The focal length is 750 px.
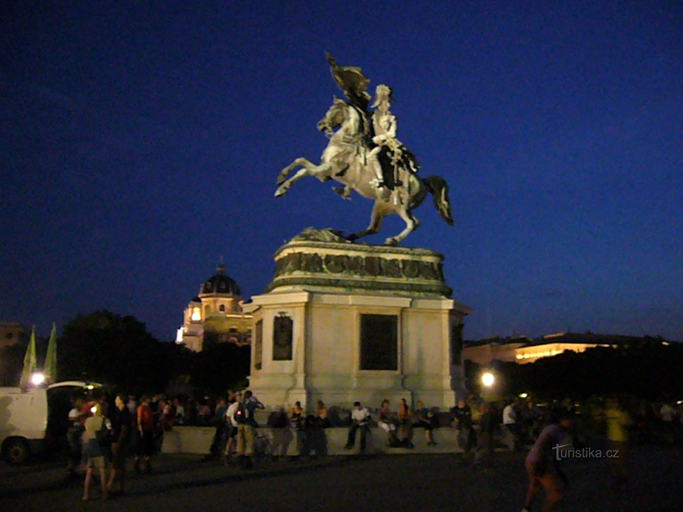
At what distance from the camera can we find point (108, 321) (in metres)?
78.8

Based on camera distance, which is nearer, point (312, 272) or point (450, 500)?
point (450, 500)

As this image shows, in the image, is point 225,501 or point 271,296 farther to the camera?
point 271,296

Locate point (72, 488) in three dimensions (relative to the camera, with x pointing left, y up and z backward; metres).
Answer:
(4.58, -3.97, -12.78)

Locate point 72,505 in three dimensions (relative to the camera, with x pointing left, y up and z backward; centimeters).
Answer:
(392, -365, -1095)

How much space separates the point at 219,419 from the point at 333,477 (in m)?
5.18

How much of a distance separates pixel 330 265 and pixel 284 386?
3637 mm

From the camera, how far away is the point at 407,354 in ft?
69.5

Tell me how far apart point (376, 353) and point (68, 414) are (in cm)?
812

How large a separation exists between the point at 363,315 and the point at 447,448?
4366mm

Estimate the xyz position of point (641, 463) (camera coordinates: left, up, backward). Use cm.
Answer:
(-662, -457, -1655)

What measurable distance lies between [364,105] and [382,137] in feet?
5.68

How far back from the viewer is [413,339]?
21328mm

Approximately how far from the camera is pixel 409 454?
1794 centimetres

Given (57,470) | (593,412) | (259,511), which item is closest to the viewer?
(259,511)

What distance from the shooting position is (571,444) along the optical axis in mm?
18156

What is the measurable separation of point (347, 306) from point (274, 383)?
9.54 feet

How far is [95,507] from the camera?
10703 millimetres

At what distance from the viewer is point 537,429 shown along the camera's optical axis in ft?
67.7

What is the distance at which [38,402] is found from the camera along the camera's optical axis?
17219mm

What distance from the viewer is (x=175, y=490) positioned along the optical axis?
12.3m

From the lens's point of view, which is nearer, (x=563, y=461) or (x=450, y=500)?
(x=450, y=500)

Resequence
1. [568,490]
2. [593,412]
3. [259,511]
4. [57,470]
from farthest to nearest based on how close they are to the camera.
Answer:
[593,412], [57,470], [568,490], [259,511]
